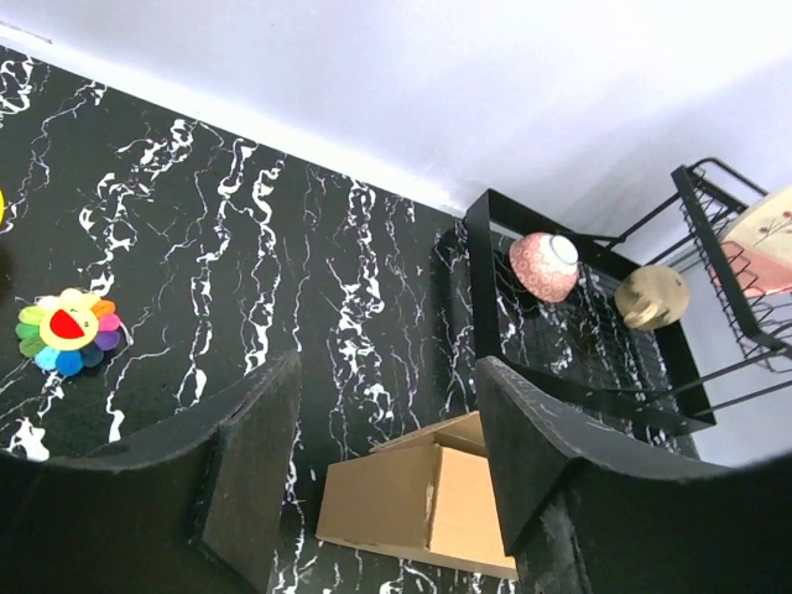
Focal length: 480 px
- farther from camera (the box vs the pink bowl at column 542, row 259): The pink bowl.
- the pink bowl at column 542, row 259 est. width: 3.7in.
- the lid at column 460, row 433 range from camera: 11.8in.
